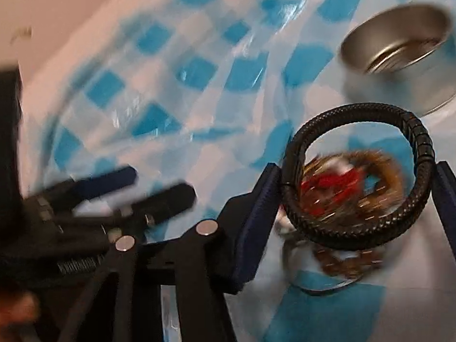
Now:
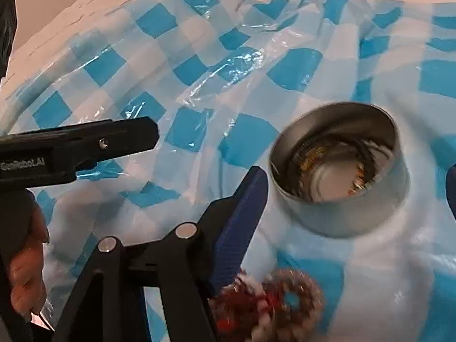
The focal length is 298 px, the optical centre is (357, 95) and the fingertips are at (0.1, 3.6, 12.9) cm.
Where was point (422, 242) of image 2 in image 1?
out of view
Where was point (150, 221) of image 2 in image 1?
[219, 152]
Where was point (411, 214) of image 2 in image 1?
out of view
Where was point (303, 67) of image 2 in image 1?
[347, 2]
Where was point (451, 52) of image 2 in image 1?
out of view
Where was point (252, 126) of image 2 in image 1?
[309, 52]
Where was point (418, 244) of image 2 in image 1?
out of view
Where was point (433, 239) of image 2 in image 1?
out of view
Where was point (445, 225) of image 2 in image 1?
out of view
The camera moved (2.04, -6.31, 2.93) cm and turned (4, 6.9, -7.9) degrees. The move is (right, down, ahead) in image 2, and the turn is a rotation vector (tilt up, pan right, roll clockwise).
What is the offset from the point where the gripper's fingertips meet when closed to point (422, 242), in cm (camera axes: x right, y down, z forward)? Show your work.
Same point in image 1: out of view, so can't triangulate
Depth by eye ≈ 17.3 cm
Right of the camera ≈ 4.2 cm
Down from the camera ≈ 9.5 cm
From the fingertips = (right, down, depth) - fingertips = (4.2, 9.5, 17.3) - (0.1, 3.6, 12.9) = (4.1, 5.9, 4.4) cm
Would closing now pinch that exact spot? no
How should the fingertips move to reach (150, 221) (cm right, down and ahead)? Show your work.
Same point in image 1: (219, 152)
Lens distortion: too large to triangulate
Depth by eye ≈ 19.7 cm
Right of the camera ≈ -18.1 cm
Down from the camera ≈ 11.1 cm
From the fingertips = (right, down, depth) - fingertips = (-18.1, 11.1, 19.7) - (0.1, 3.6, 12.9) = (-18.2, 7.5, 6.8) cm
Would closing now pinch that exact spot? no
